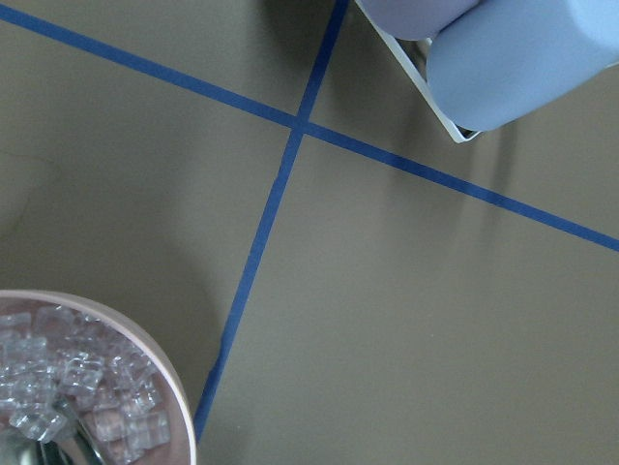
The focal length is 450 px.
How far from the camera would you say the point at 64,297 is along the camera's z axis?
0.817ft

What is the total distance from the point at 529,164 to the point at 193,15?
0.978 ft

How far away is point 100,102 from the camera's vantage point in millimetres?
328

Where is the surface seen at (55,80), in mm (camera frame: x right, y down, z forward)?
(-184, -109, 323)

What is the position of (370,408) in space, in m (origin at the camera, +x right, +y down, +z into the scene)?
(0.051, 0.150, 0.379)

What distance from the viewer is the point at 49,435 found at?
303mm

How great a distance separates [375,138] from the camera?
362 mm

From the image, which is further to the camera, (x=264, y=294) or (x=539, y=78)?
(x=264, y=294)

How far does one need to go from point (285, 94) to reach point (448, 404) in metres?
0.295

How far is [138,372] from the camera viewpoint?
0.319 metres

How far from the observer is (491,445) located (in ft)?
1.309

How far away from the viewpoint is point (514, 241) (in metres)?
0.387

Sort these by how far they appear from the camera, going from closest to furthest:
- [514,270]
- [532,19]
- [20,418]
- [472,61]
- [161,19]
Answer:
[532,19], [472,61], [20,418], [161,19], [514,270]

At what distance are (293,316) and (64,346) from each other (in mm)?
165

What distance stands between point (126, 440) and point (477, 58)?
0.345 meters

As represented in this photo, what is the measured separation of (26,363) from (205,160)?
0.185 metres

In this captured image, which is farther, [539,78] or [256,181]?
[256,181]

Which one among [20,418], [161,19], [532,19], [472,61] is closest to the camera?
[532,19]

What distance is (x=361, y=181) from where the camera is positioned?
14.28 inches

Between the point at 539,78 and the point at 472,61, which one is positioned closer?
the point at 539,78

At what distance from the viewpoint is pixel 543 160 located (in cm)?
38.6

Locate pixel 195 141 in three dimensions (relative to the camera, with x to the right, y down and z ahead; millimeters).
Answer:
(-87, -68, 341)

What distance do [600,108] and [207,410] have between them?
1.380ft
